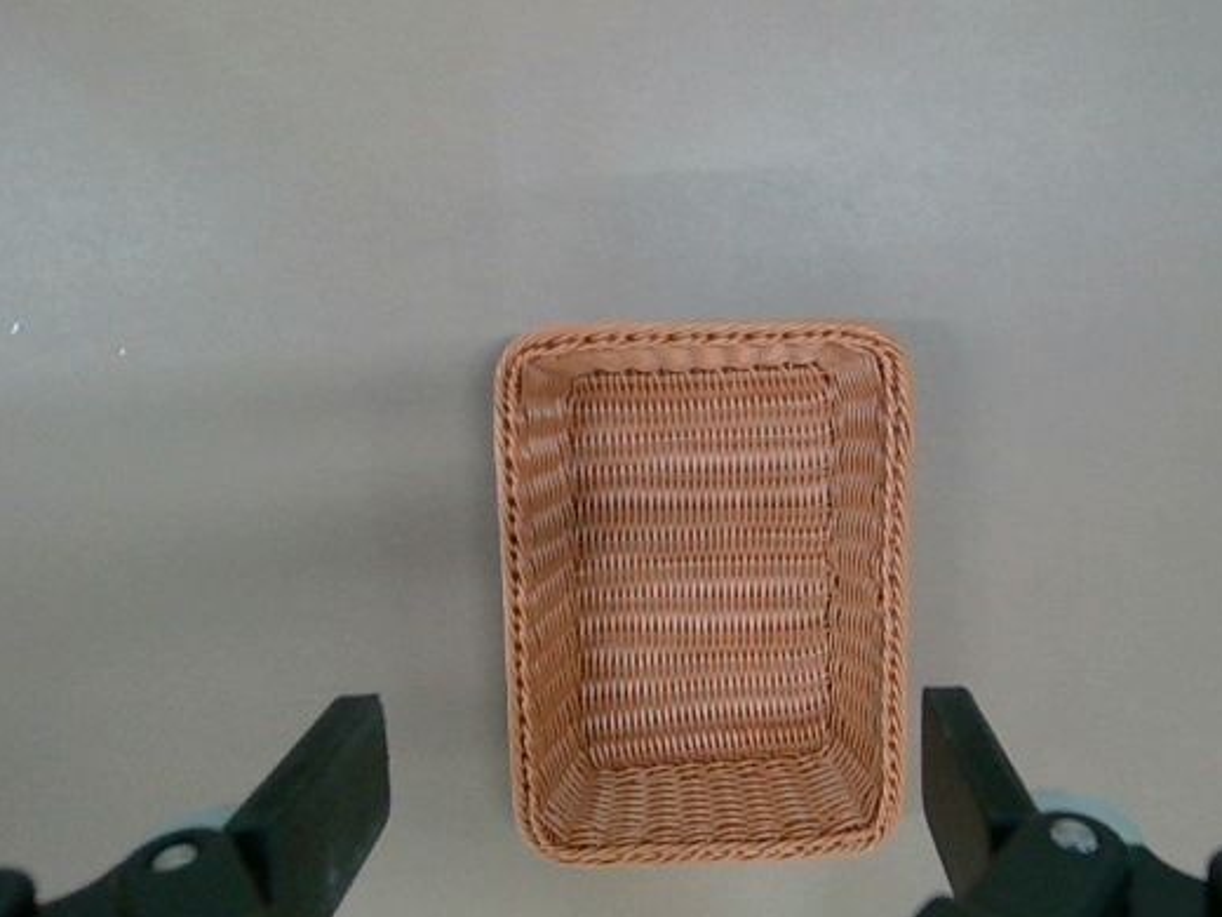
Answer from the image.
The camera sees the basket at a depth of 23 inches.
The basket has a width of 9 inches.
